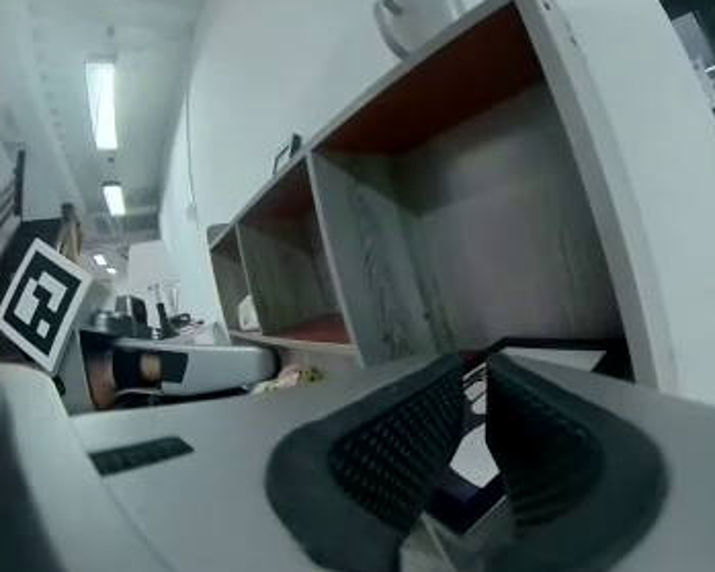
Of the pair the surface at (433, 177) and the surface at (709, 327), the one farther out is the surface at (433, 177).
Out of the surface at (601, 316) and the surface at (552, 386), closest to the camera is the surface at (552, 386).
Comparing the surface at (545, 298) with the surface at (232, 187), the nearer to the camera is the surface at (545, 298).
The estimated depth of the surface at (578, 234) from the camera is 232 millimetres.
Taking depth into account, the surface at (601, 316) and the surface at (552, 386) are 232 millimetres apart.
